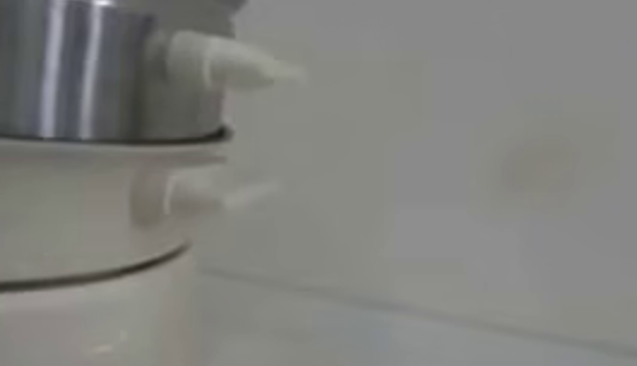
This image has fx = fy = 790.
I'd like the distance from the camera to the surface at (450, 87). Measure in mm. 648 mm
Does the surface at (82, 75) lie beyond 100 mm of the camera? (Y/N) Y
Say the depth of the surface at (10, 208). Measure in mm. 324 mm
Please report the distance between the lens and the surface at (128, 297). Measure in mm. 374 mm
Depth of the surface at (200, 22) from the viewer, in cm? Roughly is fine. 38 cm
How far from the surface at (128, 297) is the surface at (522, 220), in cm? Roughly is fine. 37 cm
